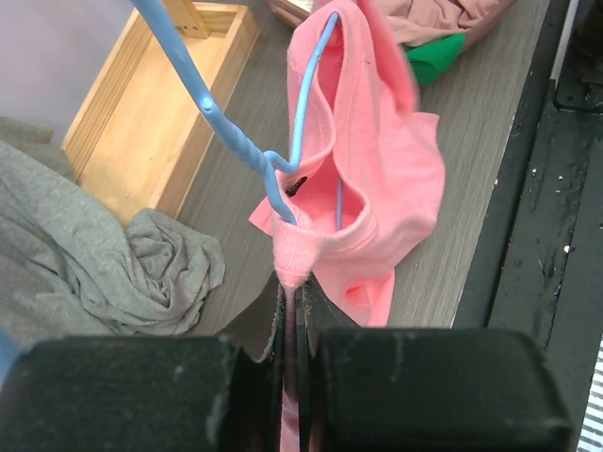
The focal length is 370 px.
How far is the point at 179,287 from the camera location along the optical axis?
1.565 ft

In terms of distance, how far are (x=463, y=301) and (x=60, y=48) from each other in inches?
28.83

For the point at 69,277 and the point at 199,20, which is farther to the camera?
the point at 199,20

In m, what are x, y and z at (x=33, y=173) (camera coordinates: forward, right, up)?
(0.468, -0.344, 0.070)

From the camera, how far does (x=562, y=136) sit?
1.462ft

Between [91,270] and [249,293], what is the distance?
204 mm

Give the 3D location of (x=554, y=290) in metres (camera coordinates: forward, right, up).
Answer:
(0.399, 0.275, -0.068)

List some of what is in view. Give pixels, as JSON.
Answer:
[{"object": "t-shirt", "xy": [386, 169]}, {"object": "hanger", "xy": [221, 122]}]

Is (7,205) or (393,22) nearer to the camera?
(393,22)

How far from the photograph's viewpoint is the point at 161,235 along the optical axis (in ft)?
1.659

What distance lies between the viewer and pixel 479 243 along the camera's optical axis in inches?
17.37

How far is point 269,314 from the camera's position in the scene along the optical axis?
9.5cm

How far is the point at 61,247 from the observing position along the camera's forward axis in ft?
1.597

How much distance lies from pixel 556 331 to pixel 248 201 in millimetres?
405

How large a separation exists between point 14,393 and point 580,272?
0.490m

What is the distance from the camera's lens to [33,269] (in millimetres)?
459

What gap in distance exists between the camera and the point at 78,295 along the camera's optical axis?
485mm

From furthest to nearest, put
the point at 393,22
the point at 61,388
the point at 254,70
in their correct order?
the point at 254,70 > the point at 393,22 > the point at 61,388
